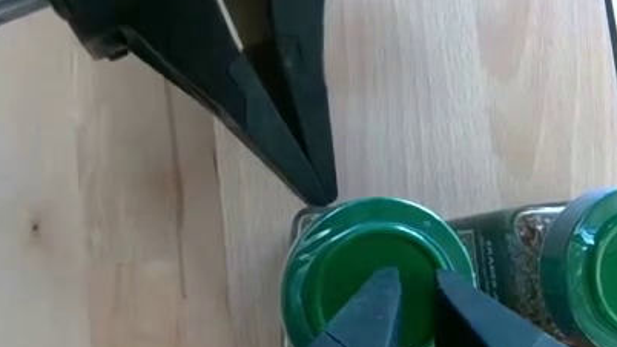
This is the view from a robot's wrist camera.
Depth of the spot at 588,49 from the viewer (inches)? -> Around 9.2 inches
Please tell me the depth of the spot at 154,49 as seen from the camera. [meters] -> Around 0.118 meters
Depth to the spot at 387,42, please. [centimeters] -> Around 22.9 centimeters
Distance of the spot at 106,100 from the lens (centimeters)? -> Around 26.3 centimeters
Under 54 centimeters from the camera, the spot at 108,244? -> Yes
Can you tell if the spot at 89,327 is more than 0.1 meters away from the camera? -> Yes
